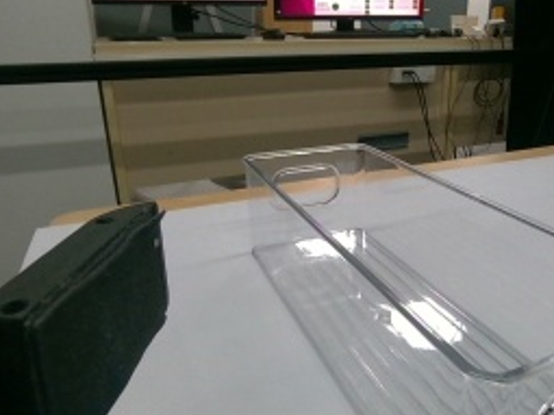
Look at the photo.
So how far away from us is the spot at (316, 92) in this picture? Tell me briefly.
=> I'd say 156 centimetres.
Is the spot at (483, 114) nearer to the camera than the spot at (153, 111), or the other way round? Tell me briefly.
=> Pretty sure it's the spot at (153, 111).
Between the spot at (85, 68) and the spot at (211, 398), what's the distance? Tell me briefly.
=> Approximately 100 centimetres.
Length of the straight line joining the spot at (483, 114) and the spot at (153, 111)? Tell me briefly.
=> About 126 centimetres, straight-line.
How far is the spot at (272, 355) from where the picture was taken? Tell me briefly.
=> That's 26 centimetres.
